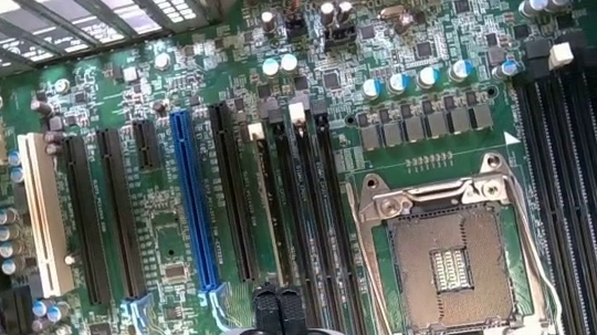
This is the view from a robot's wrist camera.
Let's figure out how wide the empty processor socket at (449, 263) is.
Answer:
4.8 cm
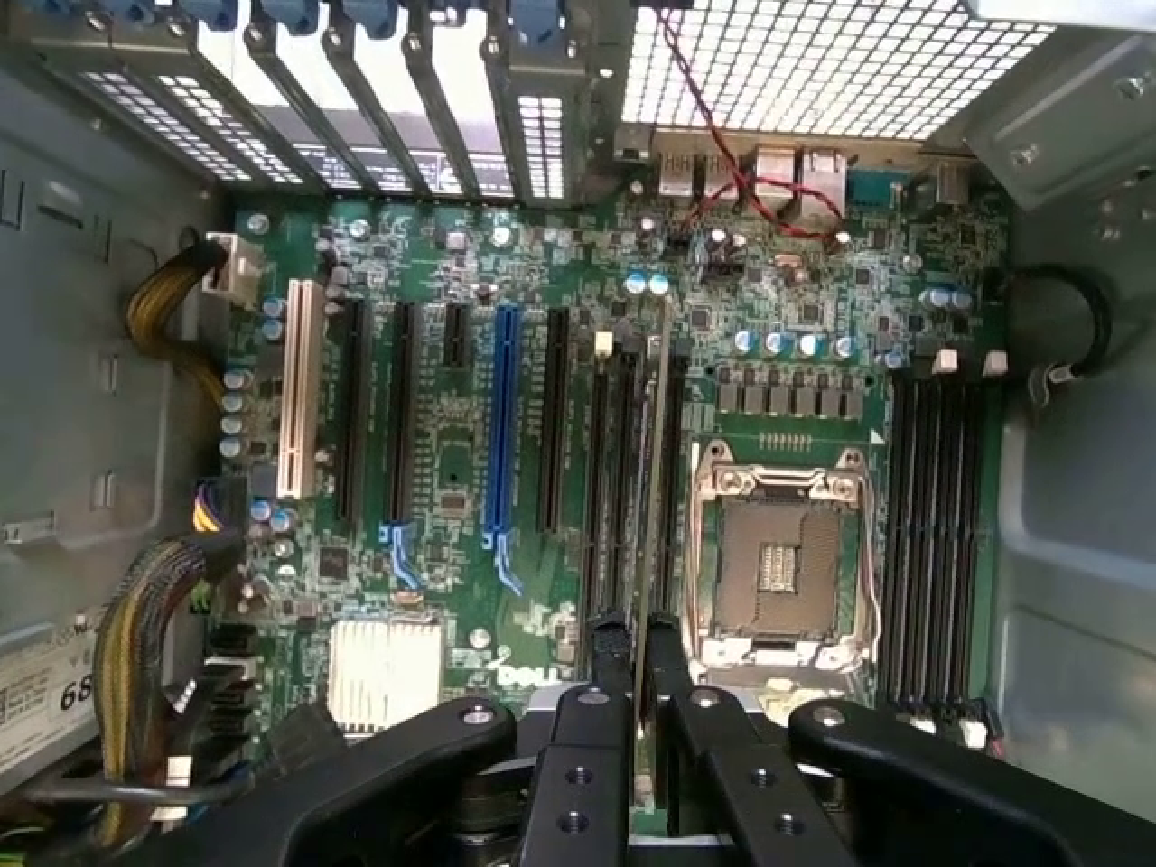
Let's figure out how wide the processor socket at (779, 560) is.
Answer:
4.9 cm
